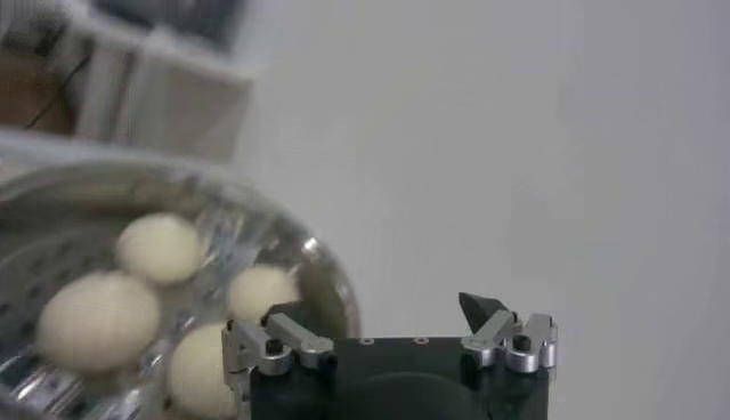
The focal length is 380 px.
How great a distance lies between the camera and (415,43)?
2.107 ft

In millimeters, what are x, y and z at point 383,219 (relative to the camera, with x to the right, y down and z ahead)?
(28, 5, 657)

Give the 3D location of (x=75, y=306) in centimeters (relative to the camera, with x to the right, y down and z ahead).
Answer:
(-21.7, 6.6, 27.6)

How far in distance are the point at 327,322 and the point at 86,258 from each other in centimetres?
23.5

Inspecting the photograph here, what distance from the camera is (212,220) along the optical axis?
0.43 metres

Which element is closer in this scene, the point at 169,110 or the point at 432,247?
the point at 432,247

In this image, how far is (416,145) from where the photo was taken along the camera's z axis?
0.63m

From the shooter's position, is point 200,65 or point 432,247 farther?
point 200,65

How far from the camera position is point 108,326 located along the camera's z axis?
277 millimetres

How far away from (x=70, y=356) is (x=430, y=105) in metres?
0.55

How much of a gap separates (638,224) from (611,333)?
0.13 m

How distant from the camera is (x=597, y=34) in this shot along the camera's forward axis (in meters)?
0.48

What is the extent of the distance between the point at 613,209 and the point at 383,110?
0.39 metres

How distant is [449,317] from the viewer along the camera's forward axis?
56.9 cm

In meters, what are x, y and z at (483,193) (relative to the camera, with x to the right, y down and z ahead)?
(0.170, -0.035, 0.554)

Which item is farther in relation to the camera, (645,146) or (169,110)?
(169,110)

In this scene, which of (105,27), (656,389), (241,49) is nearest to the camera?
(656,389)

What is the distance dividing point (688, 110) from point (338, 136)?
0.53 m

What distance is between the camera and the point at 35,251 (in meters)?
0.32

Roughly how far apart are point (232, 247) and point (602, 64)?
50.9cm

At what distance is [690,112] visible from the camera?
1.364ft

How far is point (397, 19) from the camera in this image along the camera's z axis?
66.9cm

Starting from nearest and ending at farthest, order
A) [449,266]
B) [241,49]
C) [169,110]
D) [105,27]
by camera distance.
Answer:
[449,266]
[105,27]
[241,49]
[169,110]
